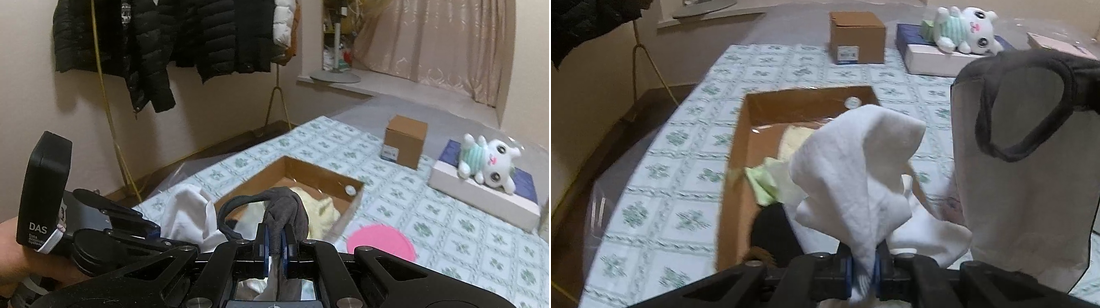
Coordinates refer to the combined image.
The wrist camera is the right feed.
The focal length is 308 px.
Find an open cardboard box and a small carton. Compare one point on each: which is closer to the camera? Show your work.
Open cardboard box: at (737, 170), depth: about 37.0 cm
Small carton: at (858, 35), depth: about 69.0 cm
Comparison: 37.0 < 69.0
Closer: open cardboard box
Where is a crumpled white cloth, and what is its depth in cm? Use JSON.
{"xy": [857, 170], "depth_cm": 11.7}
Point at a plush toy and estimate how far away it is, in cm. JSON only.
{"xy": [963, 29], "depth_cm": 66.1}
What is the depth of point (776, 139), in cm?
47.3
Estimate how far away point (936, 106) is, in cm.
59.7
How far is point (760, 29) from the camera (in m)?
0.953
